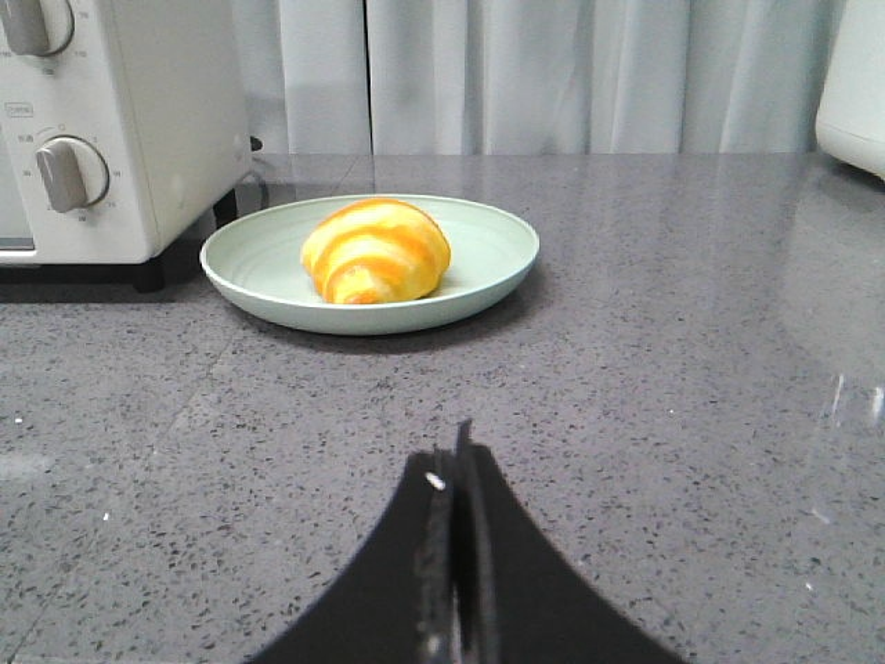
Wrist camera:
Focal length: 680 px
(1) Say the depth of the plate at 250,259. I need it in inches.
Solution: It's about 16.5 in away.
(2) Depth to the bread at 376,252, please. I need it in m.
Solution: It's about 0.349 m away.
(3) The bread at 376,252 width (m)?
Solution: Something like 0.082 m.
